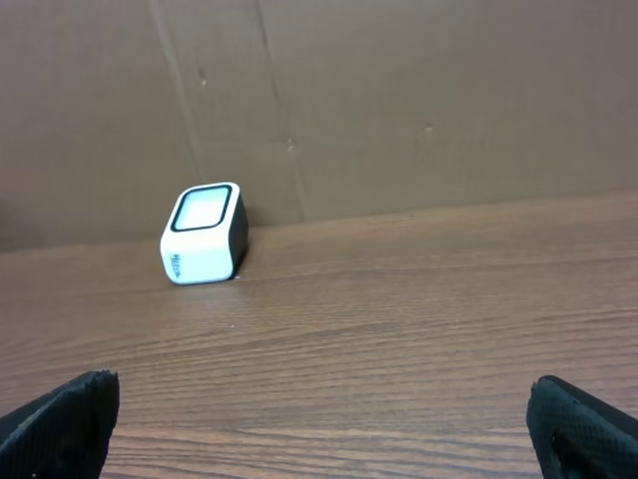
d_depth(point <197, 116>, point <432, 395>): 298 millimeters
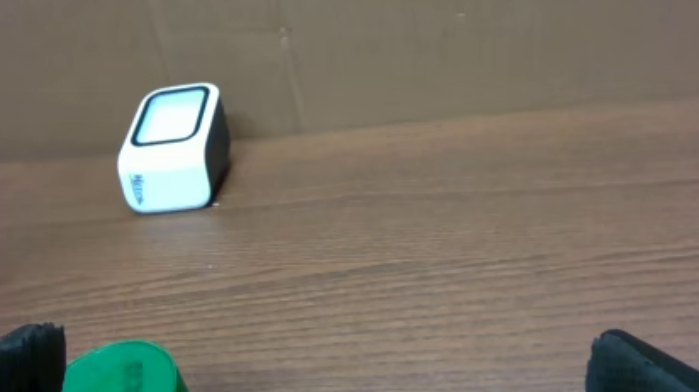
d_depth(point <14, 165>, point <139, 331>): 327 millimeters
